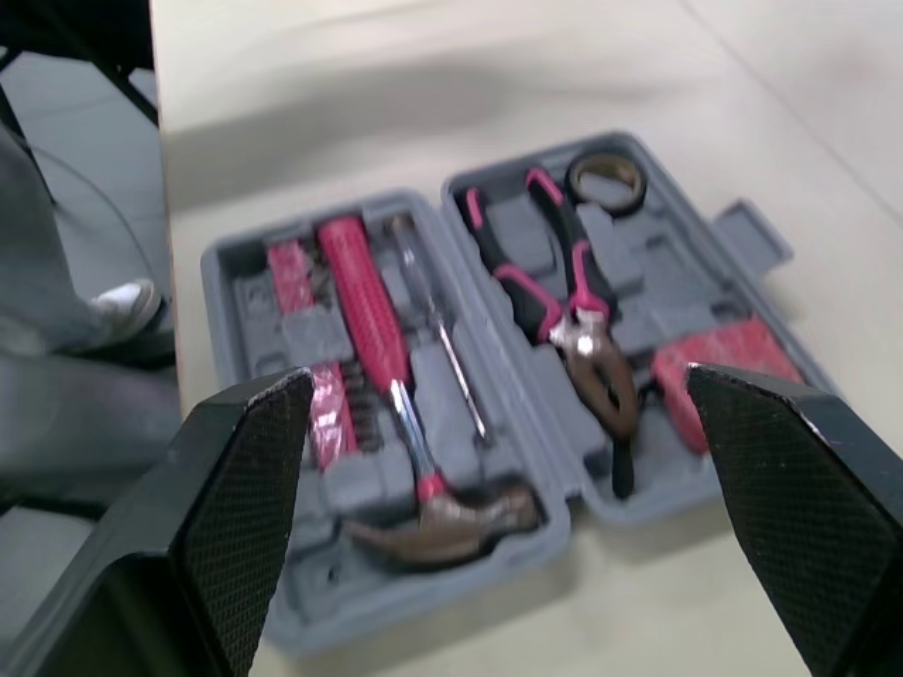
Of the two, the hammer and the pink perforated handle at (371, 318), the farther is the pink perforated handle.
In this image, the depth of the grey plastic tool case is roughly two hundred sixty-nine millimetres.
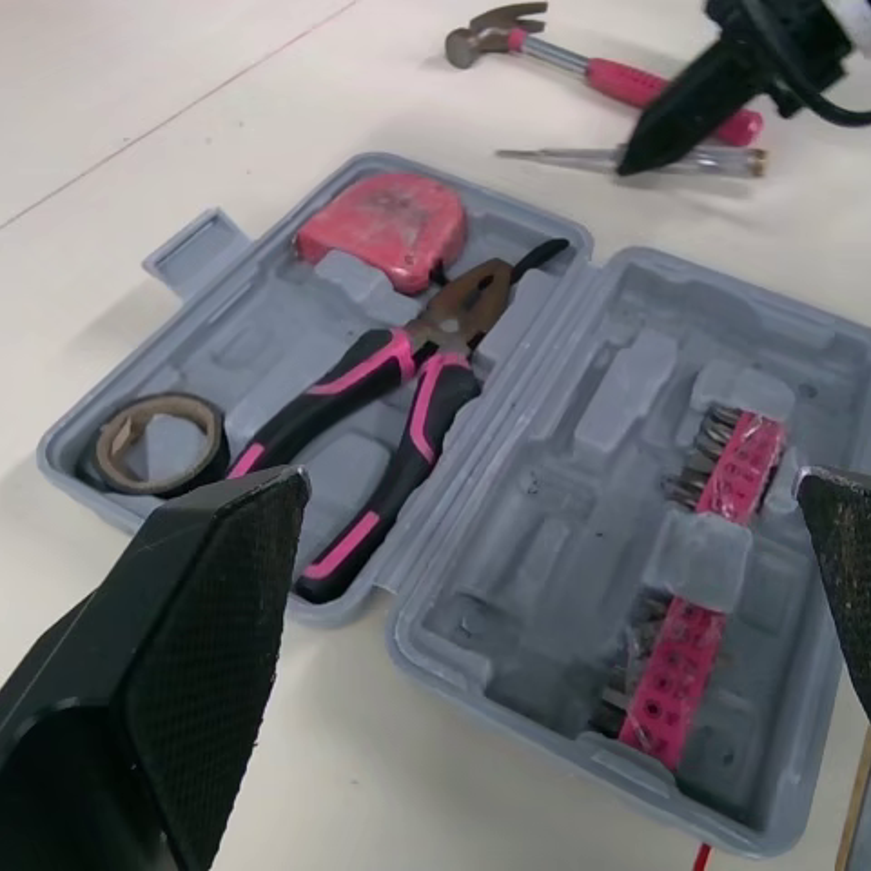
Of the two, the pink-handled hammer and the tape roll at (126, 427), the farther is the pink-handled hammer.
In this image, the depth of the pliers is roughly two hundred seventy millimetres.
